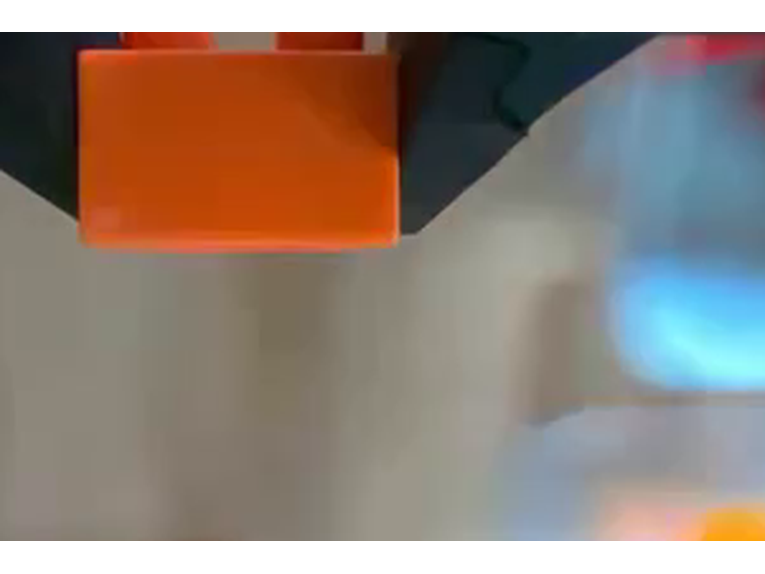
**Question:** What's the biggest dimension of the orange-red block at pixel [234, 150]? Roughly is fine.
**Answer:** 0.03 metres

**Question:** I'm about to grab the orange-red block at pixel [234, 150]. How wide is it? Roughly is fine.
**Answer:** 0.02 metres

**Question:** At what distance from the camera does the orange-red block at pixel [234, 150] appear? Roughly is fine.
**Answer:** 0.08 metres

